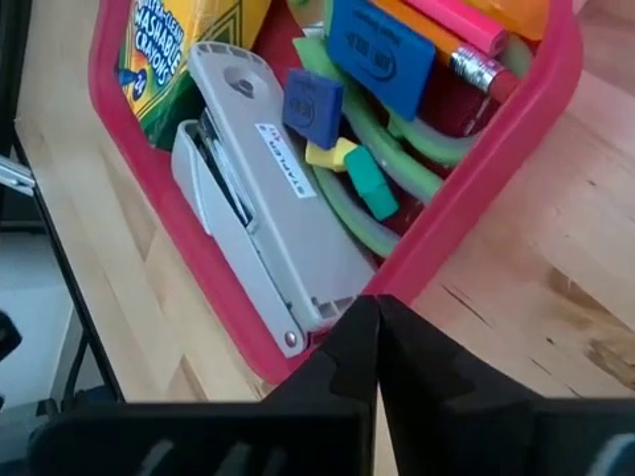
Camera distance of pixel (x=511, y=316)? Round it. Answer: Around 12 cm.
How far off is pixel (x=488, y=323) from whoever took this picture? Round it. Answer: I'd estimate 13 cm.
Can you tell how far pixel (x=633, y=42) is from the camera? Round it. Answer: Close to 10 cm.
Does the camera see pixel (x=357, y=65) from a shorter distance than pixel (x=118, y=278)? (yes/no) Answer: Yes
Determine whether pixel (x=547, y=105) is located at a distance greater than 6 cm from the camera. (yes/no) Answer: Yes
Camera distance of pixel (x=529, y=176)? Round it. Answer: I'd estimate 12 cm.
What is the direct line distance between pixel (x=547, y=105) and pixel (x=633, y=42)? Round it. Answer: Straight line: 3 cm.
